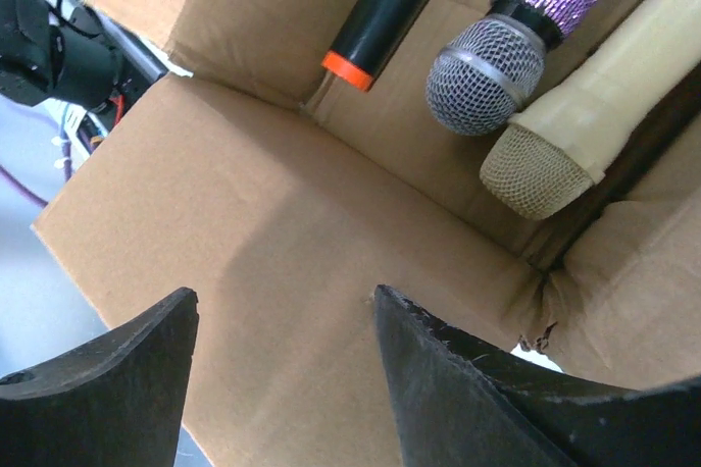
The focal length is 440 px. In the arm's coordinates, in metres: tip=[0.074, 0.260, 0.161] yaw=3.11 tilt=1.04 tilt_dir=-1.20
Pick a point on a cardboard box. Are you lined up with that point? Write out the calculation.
Cardboard box: at (276, 191)
Where the gripper would land if it went straight down: (311, 293)
Gap right in the image ≈ -0.019 m
Gap up in the image ≈ 0.041 m
Image right, in the arm's axes = (cos(yaw), sin(yaw)) = (cos(3.11), sin(3.11)) = (-1.000, 0.032)
Image up, in the arm's axes = (-sin(yaw), cos(yaw)) = (-0.032, -1.000)
Move = gap right · image right + gap up · image up = -0.019 · (-1.000, 0.032) + 0.041 · (-0.032, -1.000) = (0.018, -0.042) m
New position = tip + move = (0.074, 0.260) + (0.018, -0.042) = (0.092, 0.218) m
Distance to move = √(0.018² + (-0.042)²) = 0.046 m
Lined up (within 0.02 m)? 0.046 ≥ 0.02, so no
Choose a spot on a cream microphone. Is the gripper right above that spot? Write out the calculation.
Cream microphone: at (558, 147)
Where the gripper would land if it went straight down: (311, 293)
Gap right in the image ≈ 0.077 m
Gap up in the image ≈ 0.060 m
Image right, in the arm's axes = (cos(yaw), sin(yaw)) = (cos(3.11), sin(3.11)) = (-1.000, 0.032)
Image up, in the arm's axes = (-sin(yaw), cos(yaw)) = (-0.032, -1.000)
Move = gap right · image right + gap up · image up = 0.077 · (-1.000, 0.032) + 0.060 · (-0.032, -1.000) = (-0.079, -0.058) m
New position = tip + move = (0.074, 0.260) + (-0.079, -0.058) = (-0.005, 0.202) m
Distance to move = √((-0.079)² + (-0.058)²) = 0.098 m
Lined up (within 0.02 m)? 0.098 ≥ 0.02, so no
